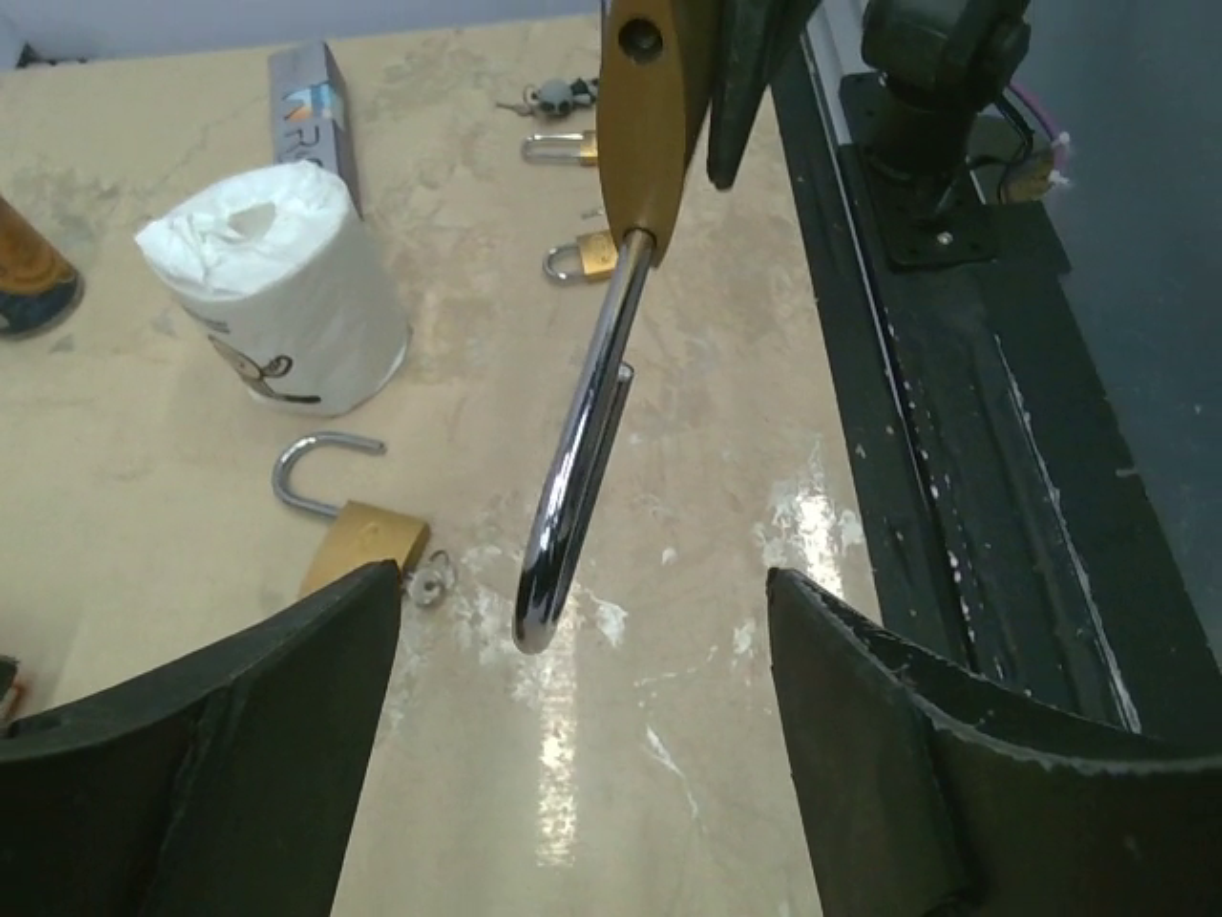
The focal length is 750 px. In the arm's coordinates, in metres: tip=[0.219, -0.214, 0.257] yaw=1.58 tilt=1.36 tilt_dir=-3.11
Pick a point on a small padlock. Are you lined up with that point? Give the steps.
Small padlock: at (367, 533)
Spot straight below the gripper: (582, 587)
Offset right in the image ≈ -0.159 m
Offset up in the image ≈ 0.117 m
Image right, in the arm's axes = (cos(yaw), sin(yaw)) = (cos(1.58), sin(1.58)) = (-0.009, 1.000)
Image up, in the arm's axes = (-sin(yaw), cos(yaw)) = (-1.000, -0.009)
Move = offset right × image right + offset up × image up = -0.159 × (-0.009, 1.000) + 0.117 × (-1.000, -0.009) = (-0.116, -0.160) m
Goal = tip + move = (0.219, -0.214) + (-0.116, -0.160) = (0.103, -0.374) m
Length of the move = √((-0.116)² + (-0.160)²) = 0.198 m
Lined up (within 0.02 m)? 0.198 ≥ 0.02, so no
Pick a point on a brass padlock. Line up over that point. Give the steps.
Brass padlock: at (592, 249)
Spot straight below the gripper: (582, 587)
Offset right in the image ≈ -0.037 m
Offset up in the image ≈ 0.326 m
Image right, in the arm's axes = (cos(yaw), sin(yaw)) = (cos(1.58), sin(1.58)) = (-0.009, 1.000)
Image up, in the arm's axes = (-sin(yaw), cos(yaw)) = (-1.000, -0.009)
Move = offset right × image right + offset up × image up = -0.037 × (-0.009, 1.000) + 0.326 × (-1.000, -0.009) = (-0.326, -0.040) m
Goal = tip + move = (0.219, -0.214) + (-0.326, -0.040) = (-0.107, -0.254) m
Length of the move = √((-0.326)² + (-0.040)²) = 0.328 m
Lined up before the move (within 0.02 m)? 0.328 ≥ 0.02, so no
